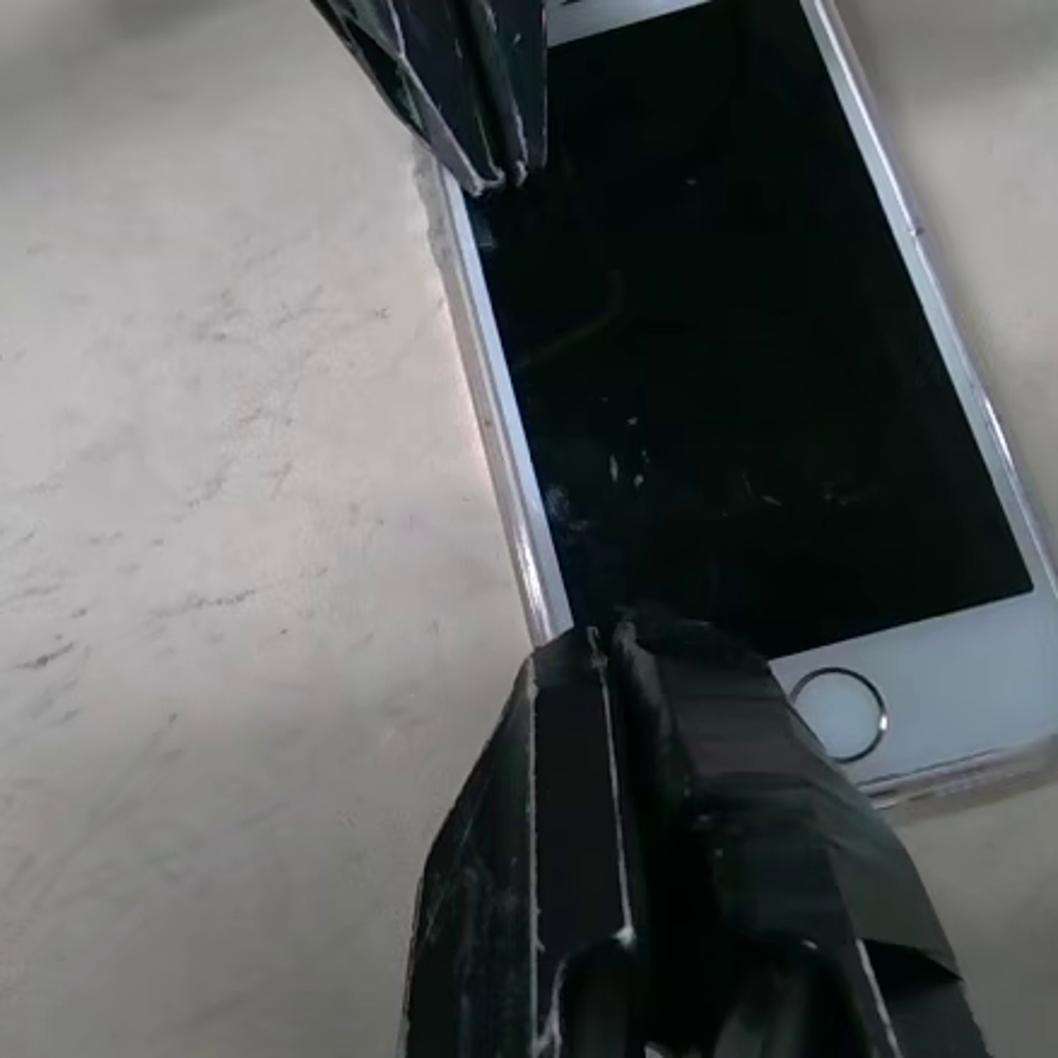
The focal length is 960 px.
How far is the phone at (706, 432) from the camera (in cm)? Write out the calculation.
True size ≈ 5.6 cm
Opposite edges: (508, 519), (952, 326)
Apparent size = √((952 - 508)² + (519 - 326)²) = 484 px
Distance = focal length × true size / apparent size = 960 × 5.6 / 484 = 11.1 cm
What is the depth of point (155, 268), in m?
0.124
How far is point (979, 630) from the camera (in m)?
0.100
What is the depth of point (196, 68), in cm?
12.9
